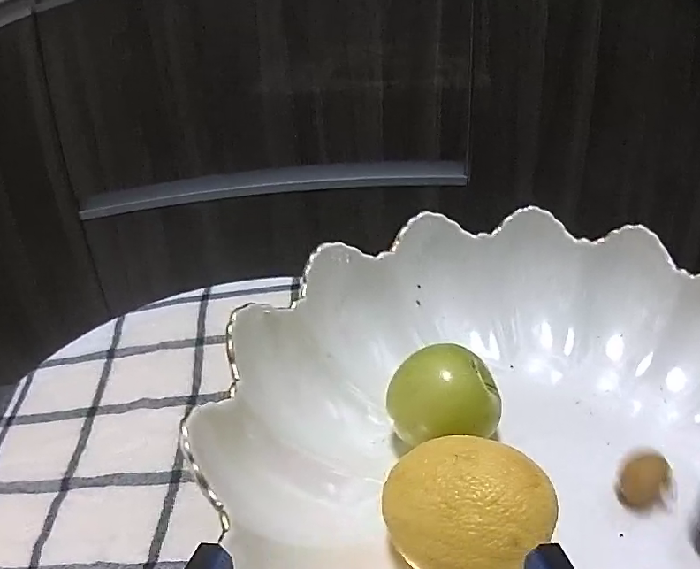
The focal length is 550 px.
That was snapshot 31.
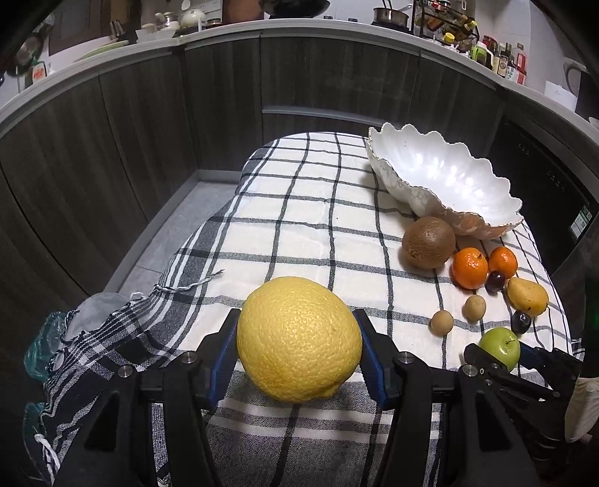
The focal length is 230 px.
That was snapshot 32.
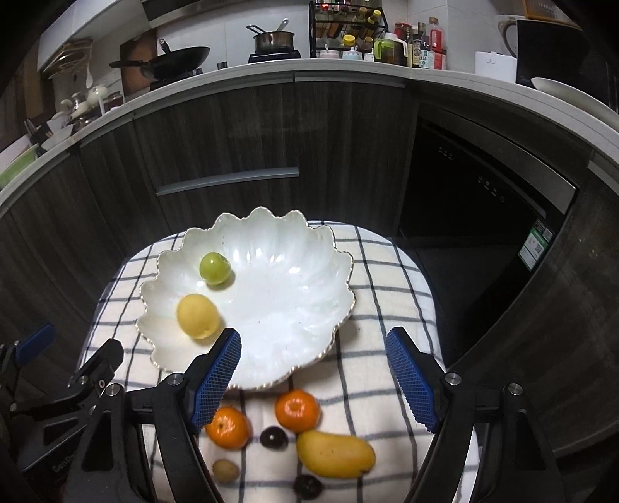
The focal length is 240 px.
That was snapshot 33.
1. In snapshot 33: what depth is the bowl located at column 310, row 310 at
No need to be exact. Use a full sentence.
The distance from the camera to the bowl located at column 310, row 310 is 31 cm.
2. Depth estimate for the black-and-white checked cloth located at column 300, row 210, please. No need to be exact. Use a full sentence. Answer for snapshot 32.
The z-distance from the camera to the black-and-white checked cloth located at column 300, row 210 is 28 cm.
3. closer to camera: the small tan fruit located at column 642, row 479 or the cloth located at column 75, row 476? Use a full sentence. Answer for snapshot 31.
Of the two, the small tan fruit located at column 642, row 479 and the cloth located at column 75, row 476, the one nearest the camera is the small tan fruit.
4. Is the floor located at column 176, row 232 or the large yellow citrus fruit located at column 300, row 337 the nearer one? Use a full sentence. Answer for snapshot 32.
When the floor located at column 176, row 232 and the large yellow citrus fruit located at column 300, row 337 are compared by distance to the camera, the closer is the large yellow citrus fruit.
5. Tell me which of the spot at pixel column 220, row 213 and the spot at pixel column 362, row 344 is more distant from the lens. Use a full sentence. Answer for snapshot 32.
Of the spot at pixel column 220, row 213 and the spot at pixel column 362, row 344, the one with the larger depth is the spot at pixel column 220, row 213.
